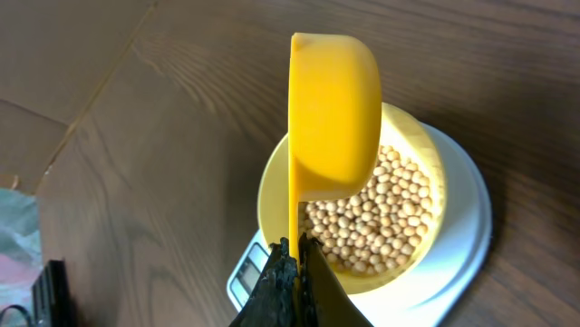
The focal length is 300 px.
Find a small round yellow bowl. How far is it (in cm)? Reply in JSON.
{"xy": [403, 133], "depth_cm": 17.0}
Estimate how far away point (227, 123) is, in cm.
40.1
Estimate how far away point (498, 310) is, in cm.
17.9
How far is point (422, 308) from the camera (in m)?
0.181
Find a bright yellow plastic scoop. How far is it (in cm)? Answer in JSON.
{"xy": [335, 82], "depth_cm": 9.4}
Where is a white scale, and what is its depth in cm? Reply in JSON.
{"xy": [415, 304], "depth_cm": 18.1}
